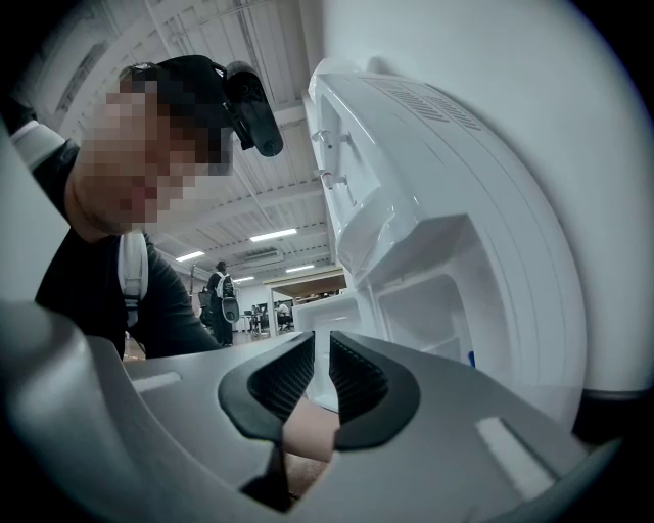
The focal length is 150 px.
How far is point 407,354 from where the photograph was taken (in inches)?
2.70

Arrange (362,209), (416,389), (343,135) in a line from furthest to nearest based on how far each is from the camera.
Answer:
(343,135), (362,209), (416,389)

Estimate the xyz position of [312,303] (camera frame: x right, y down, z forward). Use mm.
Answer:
(-51, 150, 476)

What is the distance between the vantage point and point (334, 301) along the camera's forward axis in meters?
0.417

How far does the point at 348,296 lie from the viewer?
38.8cm

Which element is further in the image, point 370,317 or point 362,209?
point 370,317

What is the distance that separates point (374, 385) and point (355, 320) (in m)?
0.365

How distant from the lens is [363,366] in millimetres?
71

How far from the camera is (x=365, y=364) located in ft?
0.230

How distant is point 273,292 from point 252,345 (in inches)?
55.27

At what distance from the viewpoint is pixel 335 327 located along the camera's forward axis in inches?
17.58

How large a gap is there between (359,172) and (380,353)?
294 millimetres

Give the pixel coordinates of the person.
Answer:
(102,297)

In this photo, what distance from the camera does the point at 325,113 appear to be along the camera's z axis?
0.256 m

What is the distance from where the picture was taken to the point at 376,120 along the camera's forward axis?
13.4cm

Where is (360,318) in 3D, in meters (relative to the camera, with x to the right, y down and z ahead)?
(0.087, 0.167, 0.398)

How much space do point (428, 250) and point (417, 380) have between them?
0.414 feet

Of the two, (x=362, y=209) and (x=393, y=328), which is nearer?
(x=362, y=209)
